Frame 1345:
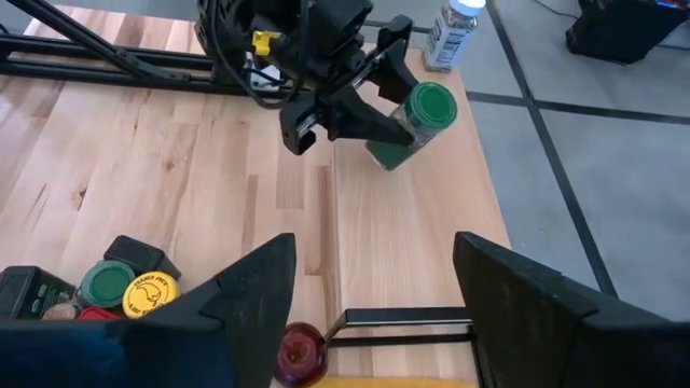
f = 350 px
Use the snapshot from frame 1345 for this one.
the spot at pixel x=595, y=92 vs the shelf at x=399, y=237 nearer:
the shelf at x=399, y=237
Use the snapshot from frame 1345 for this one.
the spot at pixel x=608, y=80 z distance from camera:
2.22 m
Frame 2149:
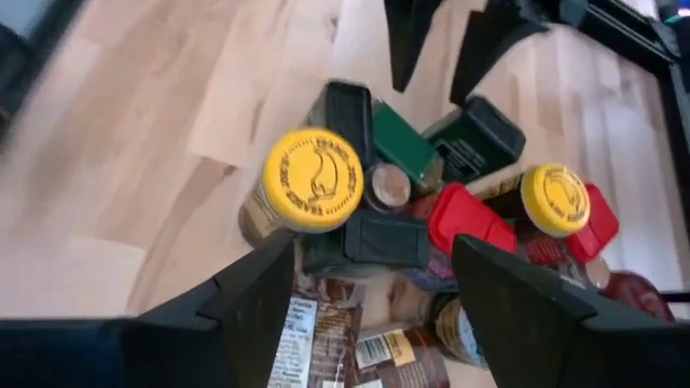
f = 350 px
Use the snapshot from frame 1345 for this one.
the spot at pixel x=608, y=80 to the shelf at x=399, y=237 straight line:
2.59 m
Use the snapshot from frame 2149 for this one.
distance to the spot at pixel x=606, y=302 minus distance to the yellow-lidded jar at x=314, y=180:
-0.10 m
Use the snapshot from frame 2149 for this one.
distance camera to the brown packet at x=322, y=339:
0.24 m
